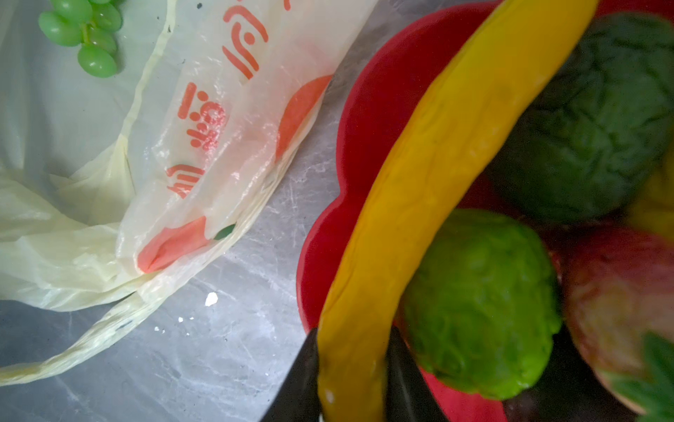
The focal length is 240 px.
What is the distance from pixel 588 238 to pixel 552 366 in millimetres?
52

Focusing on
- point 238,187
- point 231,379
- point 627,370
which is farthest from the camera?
point 231,379

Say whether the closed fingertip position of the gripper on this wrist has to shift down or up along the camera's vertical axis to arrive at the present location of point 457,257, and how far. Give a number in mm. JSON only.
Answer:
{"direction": "up", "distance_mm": 33}

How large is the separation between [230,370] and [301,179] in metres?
0.154

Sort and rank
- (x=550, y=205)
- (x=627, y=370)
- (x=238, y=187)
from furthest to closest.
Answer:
(x=238, y=187), (x=550, y=205), (x=627, y=370)

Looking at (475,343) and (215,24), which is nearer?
(475,343)

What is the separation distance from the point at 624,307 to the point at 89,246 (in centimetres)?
25.9

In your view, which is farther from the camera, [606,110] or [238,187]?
[238,187]

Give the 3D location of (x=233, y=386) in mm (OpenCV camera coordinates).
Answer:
(-94, 135, 187)

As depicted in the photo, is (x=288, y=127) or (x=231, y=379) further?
(x=231, y=379)

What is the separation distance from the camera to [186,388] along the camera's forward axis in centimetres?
19.7

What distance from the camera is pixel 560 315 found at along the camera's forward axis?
0.091m

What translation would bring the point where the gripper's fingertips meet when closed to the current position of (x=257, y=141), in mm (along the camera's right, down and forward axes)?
(-41, -77, 13)

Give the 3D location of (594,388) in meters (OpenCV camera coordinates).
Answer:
(0.092, 0.066, 0.090)

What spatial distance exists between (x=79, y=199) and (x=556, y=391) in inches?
13.28

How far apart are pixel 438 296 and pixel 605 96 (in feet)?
0.264

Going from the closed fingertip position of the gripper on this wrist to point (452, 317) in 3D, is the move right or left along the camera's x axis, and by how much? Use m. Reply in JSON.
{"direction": "right", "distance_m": 0.035}

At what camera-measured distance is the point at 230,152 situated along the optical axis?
108 millimetres

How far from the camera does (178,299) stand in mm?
191

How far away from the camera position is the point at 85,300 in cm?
14.5

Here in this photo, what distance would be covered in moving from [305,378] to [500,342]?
0.207ft

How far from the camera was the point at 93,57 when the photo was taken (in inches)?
6.41

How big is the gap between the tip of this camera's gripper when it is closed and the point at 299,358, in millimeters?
24

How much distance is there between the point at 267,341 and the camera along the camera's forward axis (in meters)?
0.177

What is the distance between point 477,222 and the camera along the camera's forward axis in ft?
0.314

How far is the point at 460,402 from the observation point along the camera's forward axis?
0.130 m

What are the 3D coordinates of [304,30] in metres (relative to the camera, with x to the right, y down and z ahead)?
(-0.020, -0.070, 0.102)
